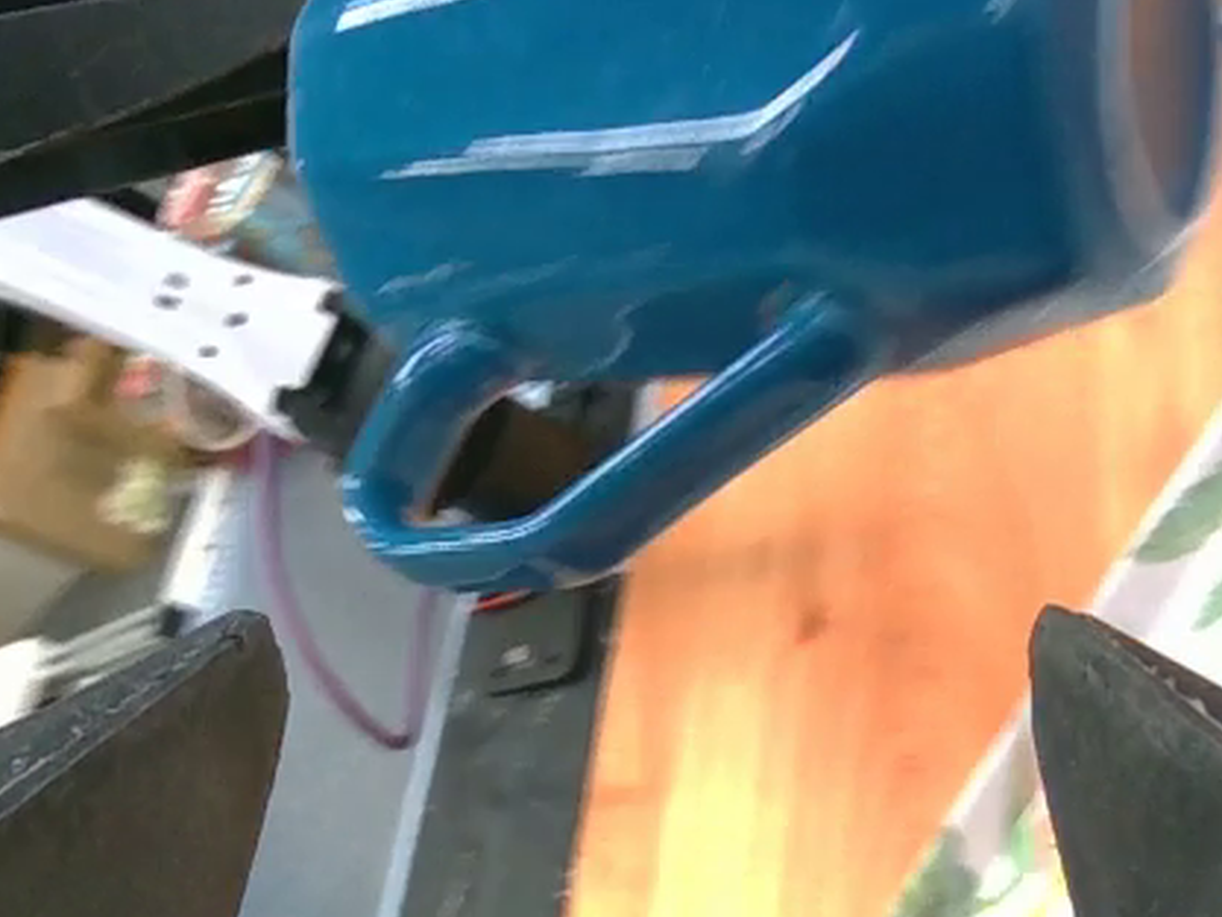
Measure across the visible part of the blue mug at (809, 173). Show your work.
Real size ≈ 11.5 cm
Endpoints: (333, 245), (1217, 112)
Apparent size = √((1217 - 333)² + (245 - 112)²) = 894 px
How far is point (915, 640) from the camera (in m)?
0.433
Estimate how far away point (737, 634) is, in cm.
50.2
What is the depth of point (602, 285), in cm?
15.7
